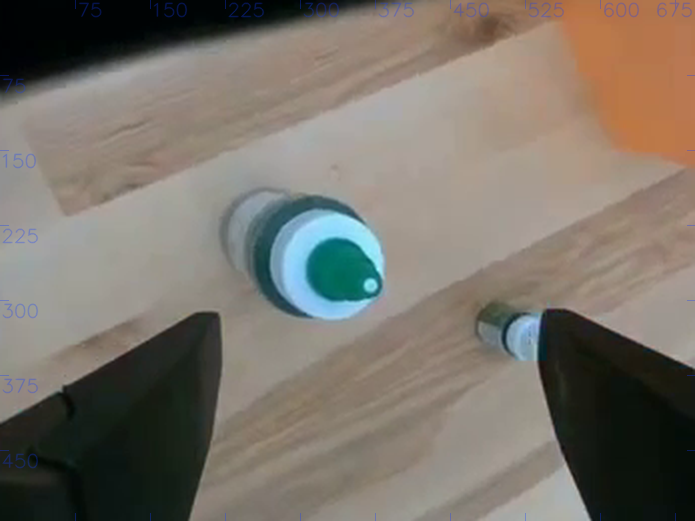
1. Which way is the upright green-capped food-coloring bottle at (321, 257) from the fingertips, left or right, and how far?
left by 0.5 inches
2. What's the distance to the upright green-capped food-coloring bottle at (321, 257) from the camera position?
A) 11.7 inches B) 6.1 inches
B
